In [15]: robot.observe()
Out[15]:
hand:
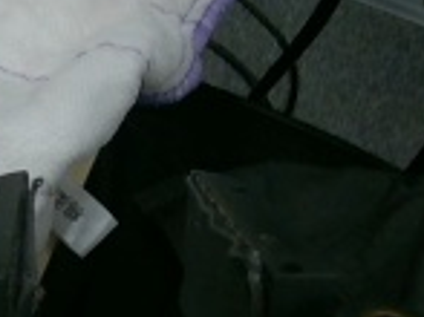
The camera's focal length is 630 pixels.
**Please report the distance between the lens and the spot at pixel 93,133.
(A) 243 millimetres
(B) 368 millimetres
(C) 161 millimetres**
(C)

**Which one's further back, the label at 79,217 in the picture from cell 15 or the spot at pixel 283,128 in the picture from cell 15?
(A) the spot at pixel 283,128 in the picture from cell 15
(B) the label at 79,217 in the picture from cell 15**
(A)

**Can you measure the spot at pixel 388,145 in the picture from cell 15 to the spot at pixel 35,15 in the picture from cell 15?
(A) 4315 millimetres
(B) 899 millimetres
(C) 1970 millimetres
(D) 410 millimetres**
(B)

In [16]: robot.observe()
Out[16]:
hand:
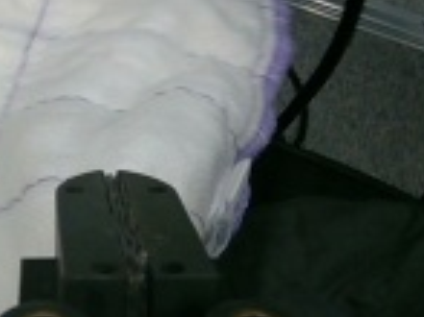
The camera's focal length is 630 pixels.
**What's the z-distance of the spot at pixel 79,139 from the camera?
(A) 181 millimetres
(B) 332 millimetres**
(A)

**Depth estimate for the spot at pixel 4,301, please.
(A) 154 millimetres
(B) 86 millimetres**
(A)

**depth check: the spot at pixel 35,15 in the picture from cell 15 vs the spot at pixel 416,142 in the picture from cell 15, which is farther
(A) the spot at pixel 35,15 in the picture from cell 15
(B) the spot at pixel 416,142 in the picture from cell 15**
(B)

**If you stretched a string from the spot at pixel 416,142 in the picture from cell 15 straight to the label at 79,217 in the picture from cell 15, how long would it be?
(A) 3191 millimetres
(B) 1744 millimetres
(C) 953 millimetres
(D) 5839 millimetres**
(C)

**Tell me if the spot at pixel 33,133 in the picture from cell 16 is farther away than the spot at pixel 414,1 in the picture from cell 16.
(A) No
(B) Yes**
(A)

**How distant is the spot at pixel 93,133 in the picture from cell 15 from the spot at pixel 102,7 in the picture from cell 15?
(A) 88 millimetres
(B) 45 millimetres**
(B)

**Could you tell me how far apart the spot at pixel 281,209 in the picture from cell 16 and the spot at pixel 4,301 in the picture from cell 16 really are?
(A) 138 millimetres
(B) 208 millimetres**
(B)

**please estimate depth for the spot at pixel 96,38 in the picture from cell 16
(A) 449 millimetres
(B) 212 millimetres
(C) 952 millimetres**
(B)

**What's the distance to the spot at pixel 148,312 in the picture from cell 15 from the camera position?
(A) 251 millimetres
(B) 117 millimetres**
(A)

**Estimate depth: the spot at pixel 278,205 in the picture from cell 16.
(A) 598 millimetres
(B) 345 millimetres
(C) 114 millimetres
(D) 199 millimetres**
(B)

